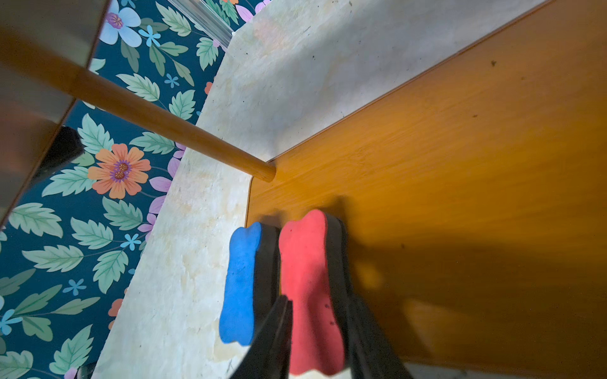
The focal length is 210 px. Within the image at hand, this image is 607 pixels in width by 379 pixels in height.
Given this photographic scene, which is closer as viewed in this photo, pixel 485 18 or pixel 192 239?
pixel 485 18

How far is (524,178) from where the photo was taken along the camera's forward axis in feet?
0.278

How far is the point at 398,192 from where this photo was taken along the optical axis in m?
0.114

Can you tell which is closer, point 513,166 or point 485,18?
point 513,166

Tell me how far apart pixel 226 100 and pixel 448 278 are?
0.379 meters

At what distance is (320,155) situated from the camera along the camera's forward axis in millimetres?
163

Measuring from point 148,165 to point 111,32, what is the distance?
0.252m

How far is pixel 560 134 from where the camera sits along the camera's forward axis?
0.270 feet

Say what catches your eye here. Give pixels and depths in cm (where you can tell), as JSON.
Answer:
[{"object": "red eraser", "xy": [309, 262], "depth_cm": 11.0}, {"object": "blue eraser", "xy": [242, 279]}]

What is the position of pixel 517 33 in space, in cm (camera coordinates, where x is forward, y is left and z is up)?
(10.5, -10.1, 7.0)

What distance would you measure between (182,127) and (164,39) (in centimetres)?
51.0

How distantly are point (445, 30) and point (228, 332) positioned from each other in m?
0.226

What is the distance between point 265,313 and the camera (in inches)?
4.95

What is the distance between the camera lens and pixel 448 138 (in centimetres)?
10.8

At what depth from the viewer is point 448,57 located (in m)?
0.130

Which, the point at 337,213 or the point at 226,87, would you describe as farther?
the point at 226,87

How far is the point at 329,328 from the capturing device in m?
0.092

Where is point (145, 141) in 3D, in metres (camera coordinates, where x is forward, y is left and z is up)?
(0.473, 0.374, 0.090)
